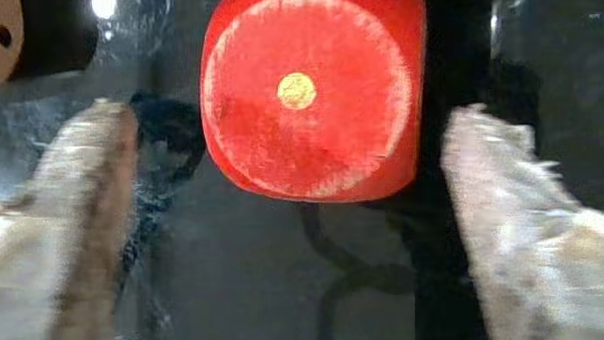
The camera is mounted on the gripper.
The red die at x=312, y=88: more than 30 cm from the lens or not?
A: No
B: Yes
A
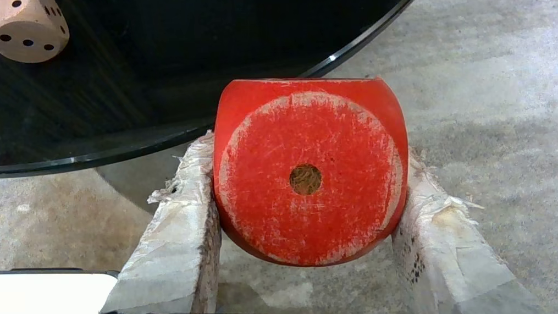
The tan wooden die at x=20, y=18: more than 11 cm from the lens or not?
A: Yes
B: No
A
